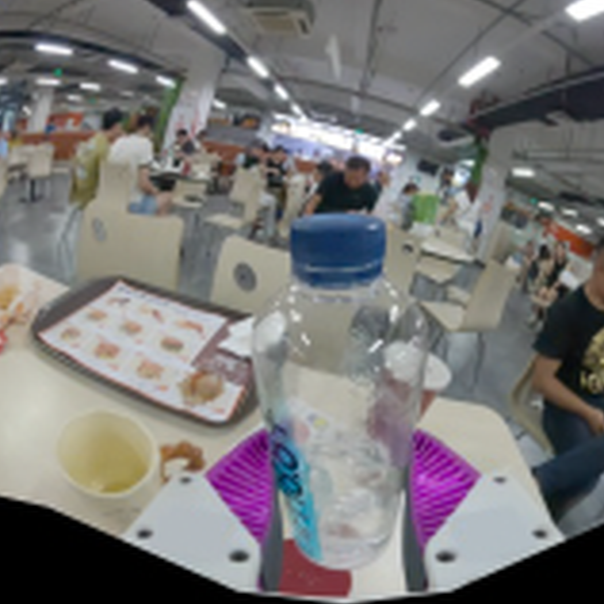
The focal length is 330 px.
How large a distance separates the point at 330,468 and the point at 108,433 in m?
0.24

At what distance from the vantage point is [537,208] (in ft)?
19.71

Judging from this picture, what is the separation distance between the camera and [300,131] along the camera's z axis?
681.4 centimetres

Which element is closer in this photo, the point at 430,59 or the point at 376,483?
the point at 376,483

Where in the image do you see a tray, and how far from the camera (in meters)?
(139, 345), 0.483 meters

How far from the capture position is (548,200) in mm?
5829

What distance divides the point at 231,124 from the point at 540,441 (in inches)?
306.83

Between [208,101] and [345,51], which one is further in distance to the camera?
[208,101]

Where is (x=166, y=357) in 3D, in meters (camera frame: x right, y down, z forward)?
(-0.210, 0.084, 0.478)

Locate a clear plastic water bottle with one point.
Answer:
(338, 391)

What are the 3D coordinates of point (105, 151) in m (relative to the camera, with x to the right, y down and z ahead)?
(-1.623, -1.177, 2.106)

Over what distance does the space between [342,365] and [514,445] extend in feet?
1.81

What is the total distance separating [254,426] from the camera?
40.8cm

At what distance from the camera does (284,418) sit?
9.3 centimetres

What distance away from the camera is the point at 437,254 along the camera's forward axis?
6.380ft

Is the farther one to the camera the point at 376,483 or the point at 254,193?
the point at 254,193

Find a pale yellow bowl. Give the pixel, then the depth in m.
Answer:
[105, 456], 0.243 m

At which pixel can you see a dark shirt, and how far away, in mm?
[598, 353], 770 mm

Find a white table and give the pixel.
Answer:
[13,430]

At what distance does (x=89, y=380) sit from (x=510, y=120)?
5.87 m

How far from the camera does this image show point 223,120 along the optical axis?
6682 mm

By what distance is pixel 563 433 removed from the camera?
786mm
